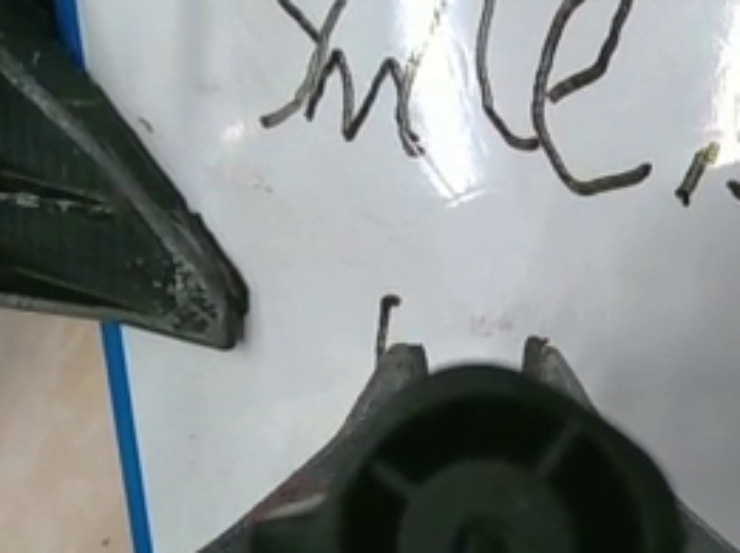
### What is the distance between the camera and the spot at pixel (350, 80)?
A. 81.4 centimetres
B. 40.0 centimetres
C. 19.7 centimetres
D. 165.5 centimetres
C

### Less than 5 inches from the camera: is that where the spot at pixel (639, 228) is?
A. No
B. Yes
A

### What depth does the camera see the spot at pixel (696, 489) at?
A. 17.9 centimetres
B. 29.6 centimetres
A

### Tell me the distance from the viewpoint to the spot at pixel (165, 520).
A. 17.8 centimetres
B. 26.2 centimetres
B

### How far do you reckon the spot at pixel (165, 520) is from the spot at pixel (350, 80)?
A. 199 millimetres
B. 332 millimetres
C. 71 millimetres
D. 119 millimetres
D

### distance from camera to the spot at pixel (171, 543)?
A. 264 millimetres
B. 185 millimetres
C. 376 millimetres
A

